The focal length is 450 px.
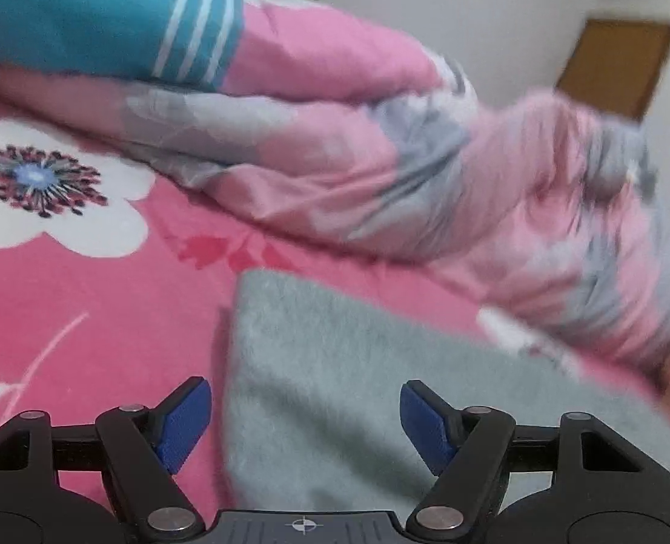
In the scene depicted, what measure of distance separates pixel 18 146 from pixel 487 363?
18.58 inches

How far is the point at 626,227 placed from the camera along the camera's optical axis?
26.88 inches

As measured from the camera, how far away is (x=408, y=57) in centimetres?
60.1

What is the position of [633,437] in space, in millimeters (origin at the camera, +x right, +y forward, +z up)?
(299, 358, -160)

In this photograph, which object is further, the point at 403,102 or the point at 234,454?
the point at 403,102

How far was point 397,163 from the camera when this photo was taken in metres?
0.489

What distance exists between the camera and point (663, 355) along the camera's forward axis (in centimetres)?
69.8

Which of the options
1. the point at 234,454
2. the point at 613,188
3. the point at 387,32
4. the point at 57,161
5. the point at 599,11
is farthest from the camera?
the point at 599,11

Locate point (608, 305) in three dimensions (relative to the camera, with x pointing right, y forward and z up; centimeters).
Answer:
(42.2, 60.8, -4.9)

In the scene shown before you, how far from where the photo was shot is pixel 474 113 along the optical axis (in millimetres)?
584

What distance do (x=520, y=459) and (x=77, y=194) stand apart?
0.368m

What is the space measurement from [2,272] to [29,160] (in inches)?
7.61

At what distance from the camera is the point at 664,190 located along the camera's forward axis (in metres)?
1.713

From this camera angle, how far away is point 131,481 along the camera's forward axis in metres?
0.069

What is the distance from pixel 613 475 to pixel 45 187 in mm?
397

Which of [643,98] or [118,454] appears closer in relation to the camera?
[118,454]

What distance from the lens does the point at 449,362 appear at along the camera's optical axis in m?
0.325

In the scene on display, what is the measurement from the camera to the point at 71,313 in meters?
0.213

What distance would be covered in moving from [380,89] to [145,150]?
1.036ft

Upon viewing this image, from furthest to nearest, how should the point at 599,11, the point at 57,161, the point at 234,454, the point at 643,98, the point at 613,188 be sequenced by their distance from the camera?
the point at 599,11 > the point at 643,98 > the point at 613,188 > the point at 57,161 > the point at 234,454

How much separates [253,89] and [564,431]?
45.6cm

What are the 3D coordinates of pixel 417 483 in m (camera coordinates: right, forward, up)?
(0.040, 0.195, -0.098)

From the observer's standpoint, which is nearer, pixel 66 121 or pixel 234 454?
pixel 234 454
